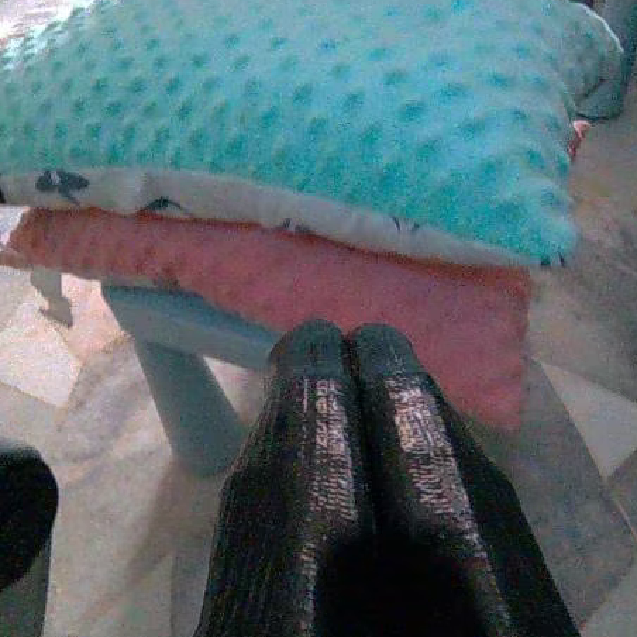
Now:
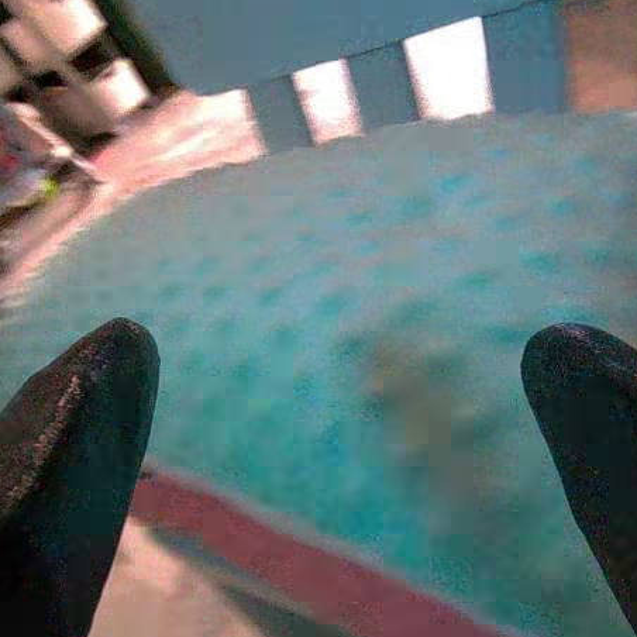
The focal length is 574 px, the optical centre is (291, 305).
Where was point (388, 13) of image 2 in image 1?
out of view
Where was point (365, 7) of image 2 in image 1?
out of view
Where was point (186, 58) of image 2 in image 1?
out of view
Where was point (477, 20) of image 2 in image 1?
out of view
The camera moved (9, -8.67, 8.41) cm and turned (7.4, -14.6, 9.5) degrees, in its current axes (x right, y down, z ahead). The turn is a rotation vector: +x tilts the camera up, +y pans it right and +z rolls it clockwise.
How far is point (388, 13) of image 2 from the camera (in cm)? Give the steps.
Match in image 1: out of view, so can't triangulate
Depth ≈ 35.4 cm
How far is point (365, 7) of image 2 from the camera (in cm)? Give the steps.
Match in image 1: out of view, so can't triangulate
Depth ≈ 35.8 cm
